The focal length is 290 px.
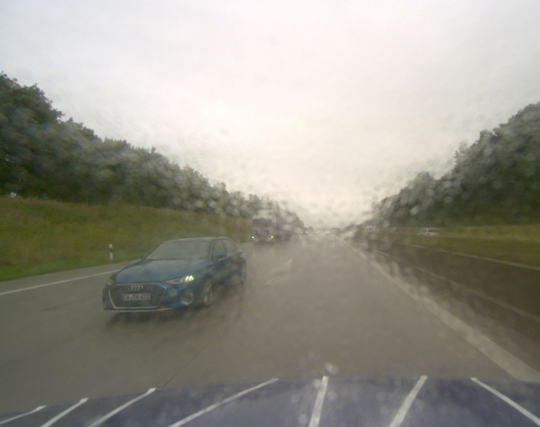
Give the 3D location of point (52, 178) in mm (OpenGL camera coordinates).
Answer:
(-27013, 4289, -44183)

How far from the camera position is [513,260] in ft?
18.2

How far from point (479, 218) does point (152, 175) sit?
7765 centimetres

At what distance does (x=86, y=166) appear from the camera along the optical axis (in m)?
43.9

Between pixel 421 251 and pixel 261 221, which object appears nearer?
pixel 421 251

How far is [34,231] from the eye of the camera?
22.0 meters

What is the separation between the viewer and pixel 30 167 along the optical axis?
42624mm

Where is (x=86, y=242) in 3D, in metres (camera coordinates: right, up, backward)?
(-12.53, -2.19, -23.50)

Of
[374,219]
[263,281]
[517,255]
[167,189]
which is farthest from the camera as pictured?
[167,189]

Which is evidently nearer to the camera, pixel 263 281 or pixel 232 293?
pixel 232 293

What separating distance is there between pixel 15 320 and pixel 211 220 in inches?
2032

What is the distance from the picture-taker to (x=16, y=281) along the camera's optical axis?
13081 mm

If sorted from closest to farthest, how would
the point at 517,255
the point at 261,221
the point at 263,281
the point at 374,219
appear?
the point at 517,255 < the point at 263,281 < the point at 374,219 < the point at 261,221

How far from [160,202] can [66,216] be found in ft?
136

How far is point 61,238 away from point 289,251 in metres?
15.0

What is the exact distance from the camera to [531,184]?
53.8 m

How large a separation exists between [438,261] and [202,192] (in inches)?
3134

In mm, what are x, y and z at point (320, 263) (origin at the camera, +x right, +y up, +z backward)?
(2478, -2373, -13322)

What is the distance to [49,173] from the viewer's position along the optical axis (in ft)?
144

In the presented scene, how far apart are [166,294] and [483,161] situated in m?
87.6

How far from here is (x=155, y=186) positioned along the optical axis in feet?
213

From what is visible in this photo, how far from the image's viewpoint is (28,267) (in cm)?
1730

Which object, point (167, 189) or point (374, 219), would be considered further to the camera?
point (167, 189)
